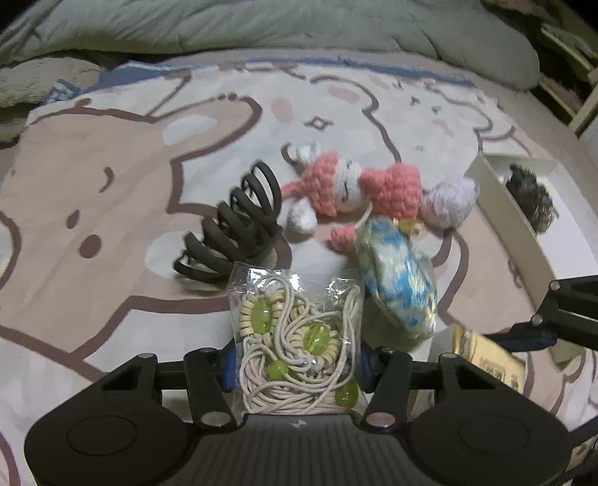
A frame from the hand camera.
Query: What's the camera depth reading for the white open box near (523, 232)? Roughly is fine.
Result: 23 centimeters
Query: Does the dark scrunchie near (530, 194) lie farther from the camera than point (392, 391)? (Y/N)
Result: Y
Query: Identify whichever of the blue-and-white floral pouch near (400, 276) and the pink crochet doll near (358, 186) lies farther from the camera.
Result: The pink crochet doll
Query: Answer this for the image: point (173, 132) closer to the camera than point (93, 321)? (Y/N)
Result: N
